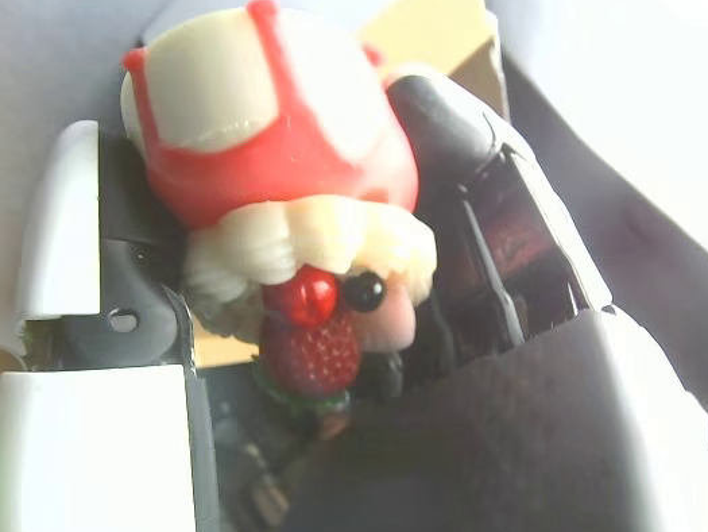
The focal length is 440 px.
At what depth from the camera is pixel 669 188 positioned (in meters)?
0.469

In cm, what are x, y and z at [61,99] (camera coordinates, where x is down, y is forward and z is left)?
(-10.2, 30.2, 18.0)

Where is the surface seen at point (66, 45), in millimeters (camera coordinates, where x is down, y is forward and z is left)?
(-126, 280, 164)

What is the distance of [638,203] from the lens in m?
0.503

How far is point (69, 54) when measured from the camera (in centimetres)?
28.5

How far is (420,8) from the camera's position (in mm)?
226

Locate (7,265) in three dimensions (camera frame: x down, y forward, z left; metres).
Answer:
(0.001, 0.374, 0.272)

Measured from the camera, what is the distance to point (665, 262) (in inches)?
19.42

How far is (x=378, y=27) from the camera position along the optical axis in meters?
0.227

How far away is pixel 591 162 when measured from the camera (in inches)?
20.69

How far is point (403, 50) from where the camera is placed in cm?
22.5

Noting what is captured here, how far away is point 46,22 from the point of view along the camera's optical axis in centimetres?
26.5
